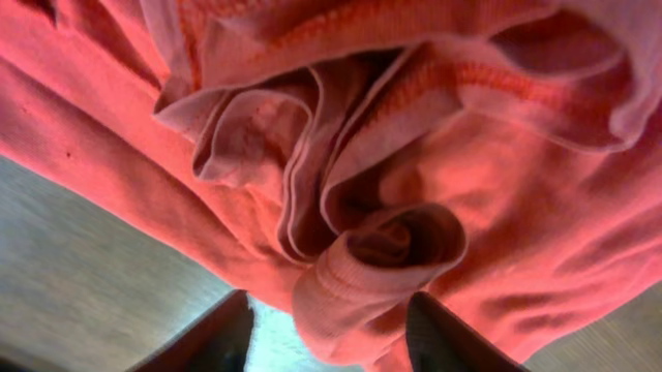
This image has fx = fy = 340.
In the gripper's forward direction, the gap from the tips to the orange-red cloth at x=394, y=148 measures 1cm.
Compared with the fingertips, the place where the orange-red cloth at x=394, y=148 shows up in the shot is higher.
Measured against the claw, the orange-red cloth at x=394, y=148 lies right.
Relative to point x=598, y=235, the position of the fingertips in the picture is lower.
